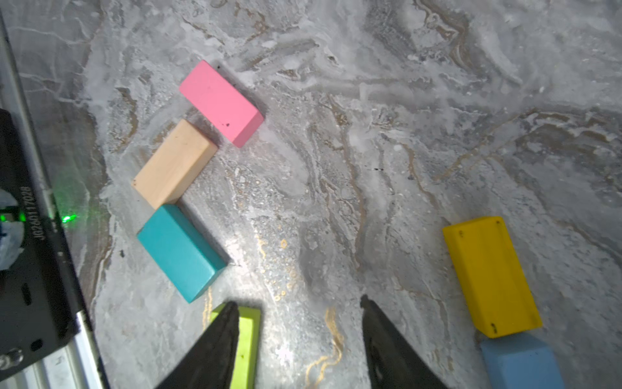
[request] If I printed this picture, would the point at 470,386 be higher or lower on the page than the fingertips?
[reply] Lower.
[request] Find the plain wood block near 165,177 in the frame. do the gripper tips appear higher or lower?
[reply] Lower.
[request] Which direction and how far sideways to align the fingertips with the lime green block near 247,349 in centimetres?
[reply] Left: 3.5 centimeters.
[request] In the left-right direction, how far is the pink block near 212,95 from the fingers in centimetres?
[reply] Left: 6.4 centimeters.
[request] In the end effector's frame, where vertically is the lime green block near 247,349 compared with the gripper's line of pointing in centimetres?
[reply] Down: 5.8 centimeters.
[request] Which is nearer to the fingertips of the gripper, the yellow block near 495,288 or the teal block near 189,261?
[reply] The teal block.
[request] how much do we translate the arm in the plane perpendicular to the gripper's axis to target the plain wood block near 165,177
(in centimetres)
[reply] Left: 9.7 centimeters, up: 2.6 centimeters.
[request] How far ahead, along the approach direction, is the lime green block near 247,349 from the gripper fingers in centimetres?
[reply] 1.8 centimeters.
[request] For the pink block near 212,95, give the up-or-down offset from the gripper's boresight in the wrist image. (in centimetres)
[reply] Up: 7.5 centimeters.
